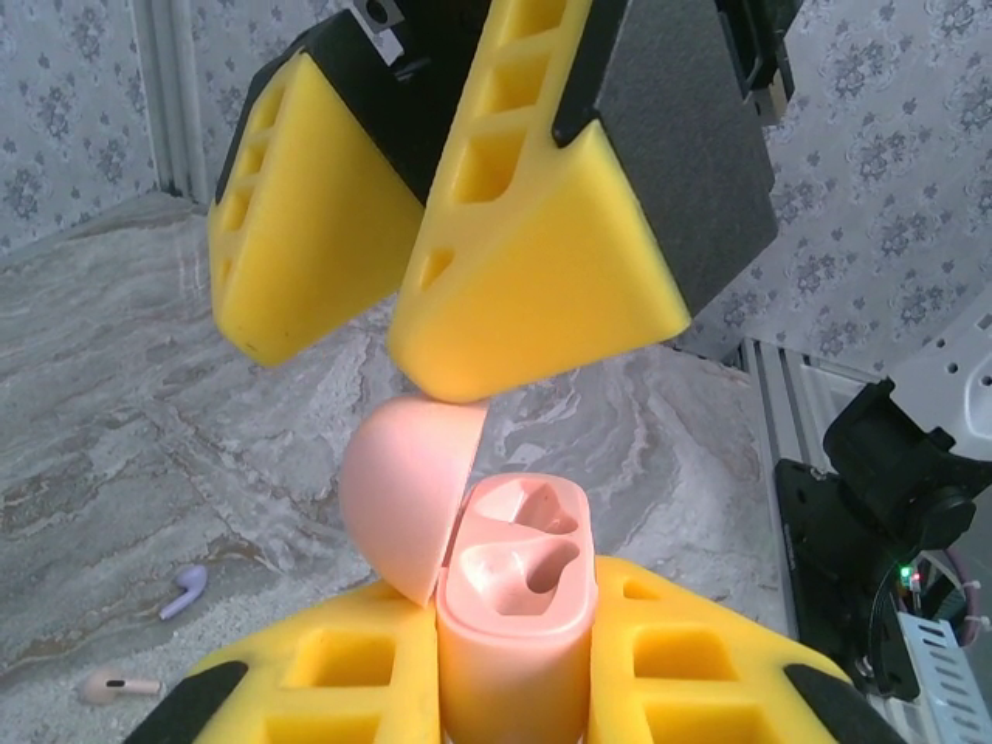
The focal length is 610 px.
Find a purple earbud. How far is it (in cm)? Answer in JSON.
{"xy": [183, 591], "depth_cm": 34.5}
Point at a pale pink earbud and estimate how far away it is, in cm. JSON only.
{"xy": [123, 684], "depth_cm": 29.9}
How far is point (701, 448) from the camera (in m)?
0.540
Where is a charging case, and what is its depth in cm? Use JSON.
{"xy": [516, 620], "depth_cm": 6.9}
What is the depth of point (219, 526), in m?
0.383
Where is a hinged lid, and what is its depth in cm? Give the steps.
Position in the image: (406, 495)
Edges: (376, 570), (426, 398)
Apparent size = √((426 - 376)² + (570 - 398)²) = 179 px
Physical size ≈ 2.3 cm
Depth = focal length × physical size / apparent size = 610 × 2.3 / 179 = 7.8 cm
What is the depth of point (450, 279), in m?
0.078
